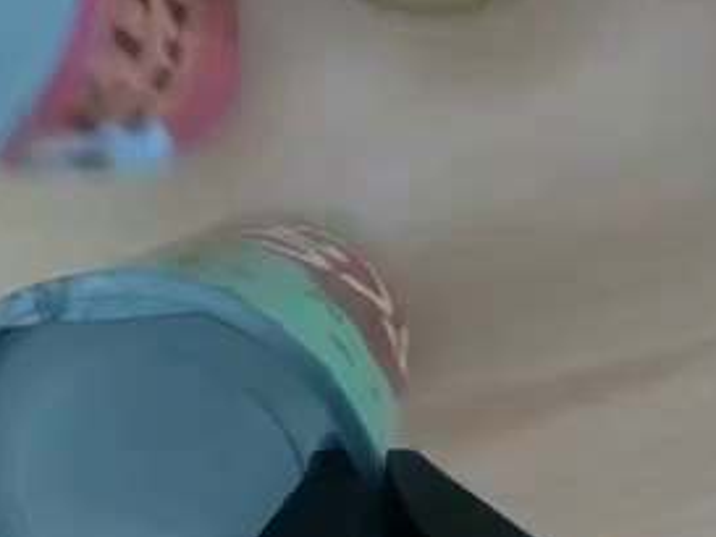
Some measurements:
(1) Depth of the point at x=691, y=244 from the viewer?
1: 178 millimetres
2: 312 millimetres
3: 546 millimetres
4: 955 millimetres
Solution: 1
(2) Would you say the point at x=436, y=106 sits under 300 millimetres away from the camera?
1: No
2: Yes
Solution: 2
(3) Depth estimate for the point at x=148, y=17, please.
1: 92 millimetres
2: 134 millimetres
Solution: 2
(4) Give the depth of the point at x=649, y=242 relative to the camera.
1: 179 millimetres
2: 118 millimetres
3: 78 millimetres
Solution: 1
